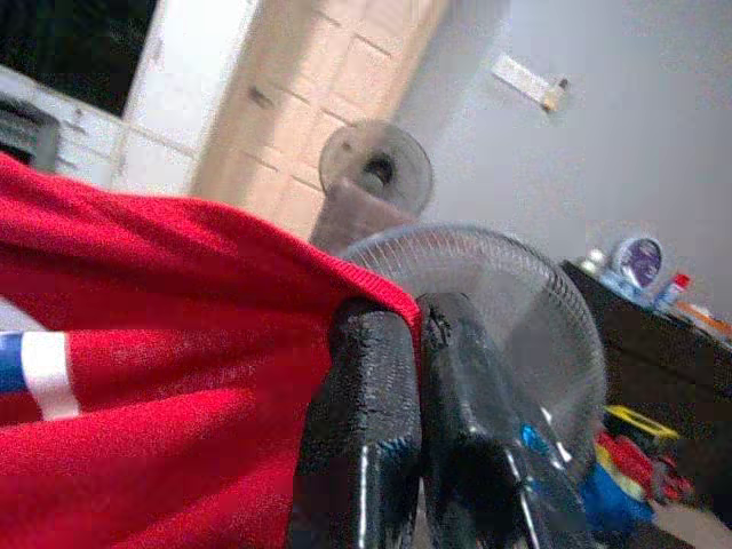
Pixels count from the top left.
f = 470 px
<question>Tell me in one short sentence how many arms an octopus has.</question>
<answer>An octopus has eight arms.</answer>
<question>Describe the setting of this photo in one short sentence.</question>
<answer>It is an indoor room with a pale wall and a wooden door, seen at a tilt.</answer>
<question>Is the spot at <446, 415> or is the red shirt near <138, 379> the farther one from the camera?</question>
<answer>red shirt near <138, 379></answer>
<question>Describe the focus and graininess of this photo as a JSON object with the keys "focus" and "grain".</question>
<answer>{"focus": "somewhat blurry", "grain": "noticeable"}</answer>
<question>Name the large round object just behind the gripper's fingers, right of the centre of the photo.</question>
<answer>An electric fan</answer>
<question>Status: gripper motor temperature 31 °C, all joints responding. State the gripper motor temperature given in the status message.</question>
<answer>31 °C</answer>
